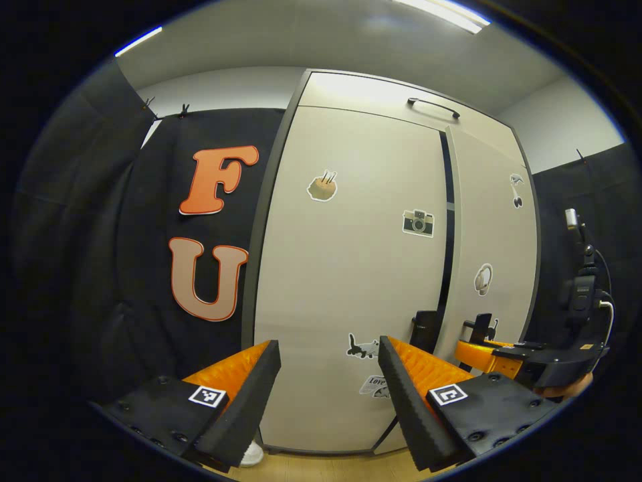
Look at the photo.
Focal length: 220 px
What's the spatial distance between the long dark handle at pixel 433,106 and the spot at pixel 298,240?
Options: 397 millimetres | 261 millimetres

397 millimetres

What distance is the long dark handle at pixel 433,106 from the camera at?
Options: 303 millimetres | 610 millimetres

303 millimetres

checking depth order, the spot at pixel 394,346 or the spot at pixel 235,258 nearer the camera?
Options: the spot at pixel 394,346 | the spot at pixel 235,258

the spot at pixel 394,346

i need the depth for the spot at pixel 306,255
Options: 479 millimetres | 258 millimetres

258 millimetres

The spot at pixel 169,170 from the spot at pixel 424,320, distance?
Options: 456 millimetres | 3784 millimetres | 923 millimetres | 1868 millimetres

923 millimetres

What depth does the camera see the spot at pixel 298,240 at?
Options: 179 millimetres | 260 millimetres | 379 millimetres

260 millimetres

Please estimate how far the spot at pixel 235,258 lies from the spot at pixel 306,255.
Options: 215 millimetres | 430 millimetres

430 millimetres

